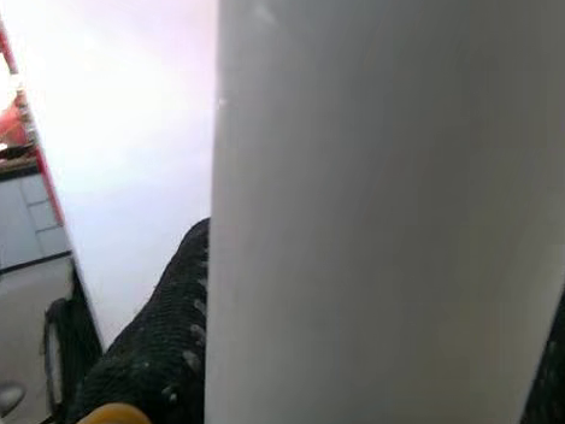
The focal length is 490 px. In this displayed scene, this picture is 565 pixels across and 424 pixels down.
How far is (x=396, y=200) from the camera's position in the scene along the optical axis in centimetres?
3.9

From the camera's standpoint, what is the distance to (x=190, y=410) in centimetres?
5.8

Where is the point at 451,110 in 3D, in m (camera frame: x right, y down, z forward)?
(0.012, -0.008, 0.035)

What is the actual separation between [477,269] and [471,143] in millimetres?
12

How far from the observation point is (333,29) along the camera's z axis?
0.034 metres

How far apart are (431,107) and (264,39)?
0.014 m

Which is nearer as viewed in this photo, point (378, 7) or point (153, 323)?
point (378, 7)

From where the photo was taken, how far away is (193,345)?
0.062 metres

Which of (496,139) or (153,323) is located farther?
(153,323)

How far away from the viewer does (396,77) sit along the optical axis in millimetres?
35

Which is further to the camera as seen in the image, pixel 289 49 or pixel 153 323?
pixel 153 323

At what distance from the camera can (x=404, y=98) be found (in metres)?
0.035

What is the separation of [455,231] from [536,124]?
1.1cm

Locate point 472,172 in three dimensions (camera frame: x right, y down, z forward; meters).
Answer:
(0.015, -0.003, 0.038)

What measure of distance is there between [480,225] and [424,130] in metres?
0.011

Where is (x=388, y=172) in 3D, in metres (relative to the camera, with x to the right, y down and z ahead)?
(0.008, -0.003, 0.038)

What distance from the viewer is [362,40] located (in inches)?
1.34

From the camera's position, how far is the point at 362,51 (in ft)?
0.113

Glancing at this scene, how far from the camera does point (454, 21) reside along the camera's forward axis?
3.3 cm
